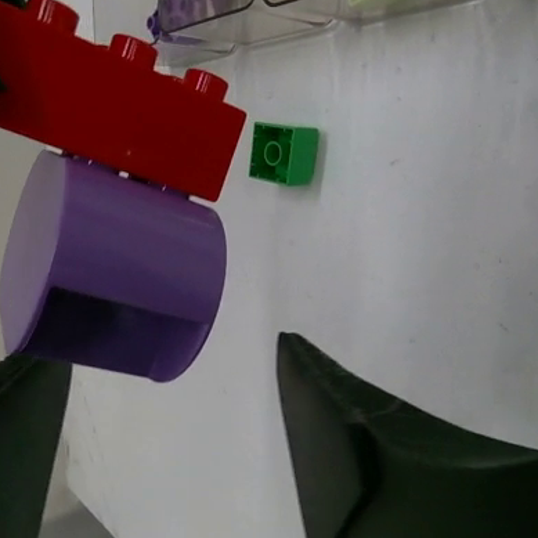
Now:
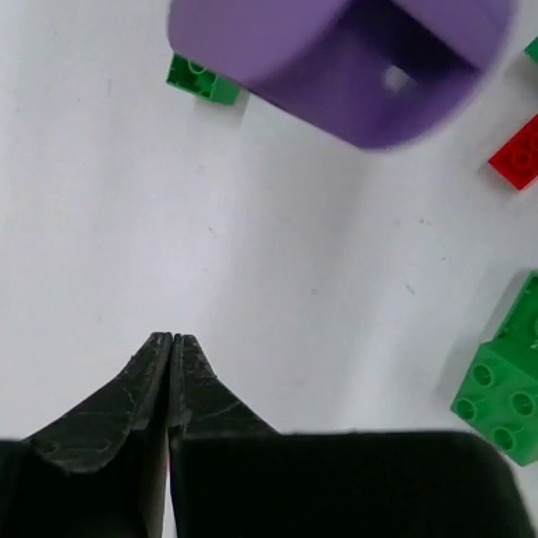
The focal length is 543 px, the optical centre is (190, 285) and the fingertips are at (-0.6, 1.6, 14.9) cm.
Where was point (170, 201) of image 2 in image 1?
[271, 276]
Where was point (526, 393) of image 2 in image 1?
out of view
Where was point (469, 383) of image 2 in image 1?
out of view
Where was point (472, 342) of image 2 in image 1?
out of view
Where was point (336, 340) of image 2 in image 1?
[442, 384]
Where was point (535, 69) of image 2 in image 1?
out of view
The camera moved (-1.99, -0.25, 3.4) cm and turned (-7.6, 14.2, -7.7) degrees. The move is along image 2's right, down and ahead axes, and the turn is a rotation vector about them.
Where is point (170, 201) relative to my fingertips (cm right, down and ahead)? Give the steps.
Match in image 1: (271, 276)
Lens distortion: small
With the camera's turn undone = (271, 276) rotated by (7.6, -14.2, 7.7) degrees = (141, 205)
Parallax in x = 141 - 170 = -29 px
Pixels from centre = 141 - 190 = -49 px
Depth = (focal length * move right - pixels from centre * move ahead) / parallax = (543 * (-1.99) - (-49) * 3.4) / (-29) = (-1080.57 - (-166.6)) / (-29) = -913.97 / (-29) = 31.5 cm
Right of the camera = (x - centre x) * depth / focal length = (170 - 190) * 31.5 / 543 = -1.2 cm
Down from the camera = (y - centre y) * depth / focal length = (201 - 285) * 31.5 / 543 = -4.9 cm
From the fingertips = (right, down, depth) - fingertips = (-1.2, -4.9, 31.5) - (-0.6, 1.6, 14.9) = (-0.6, -6.5, 16.6) cm
Between the fingers? no
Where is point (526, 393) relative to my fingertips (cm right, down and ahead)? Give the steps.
Match in image 1: out of view, so can't triangulate
Depth by eye: about 17.6 cm
Right of the camera = (x - centre x) * depth / focal length = (526 - 190) * 17.6 / 543 = 10.9 cm
Down from the camera = (y - centre y) * depth / focal length = (393 - 285) * 17.6 / 543 = 3.5 cm
From the fingertips = (right, down, depth) - fingertips = (10.9, 3.5, 17.6) - (-0.6, 1.6, 14.9) = (11.5, 1.9, 2.7) cm
Between the fingers? no
